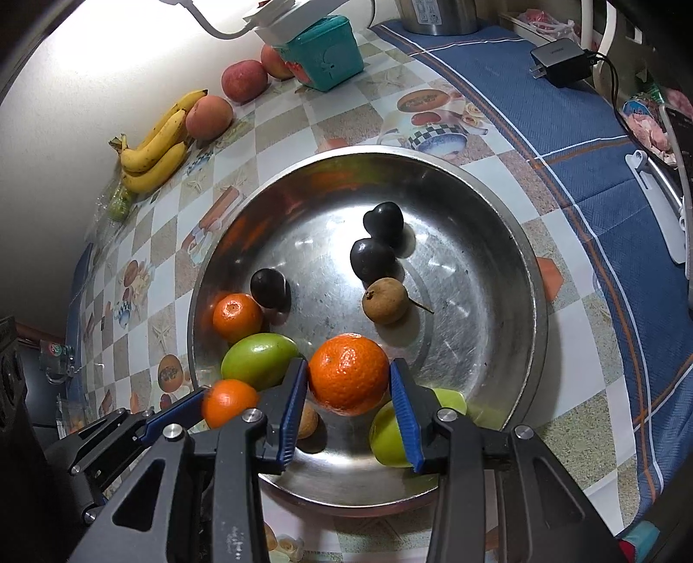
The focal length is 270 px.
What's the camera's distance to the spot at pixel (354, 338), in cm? 12.2 cm.
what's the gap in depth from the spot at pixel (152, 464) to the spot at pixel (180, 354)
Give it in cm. 17.4 cm.
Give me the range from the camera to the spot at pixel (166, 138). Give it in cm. 28.1 cm.
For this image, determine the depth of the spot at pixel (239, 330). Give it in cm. 17.2 cm.
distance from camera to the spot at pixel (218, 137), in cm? 30.1 cm.
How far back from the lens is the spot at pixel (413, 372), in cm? 15.0 cm.
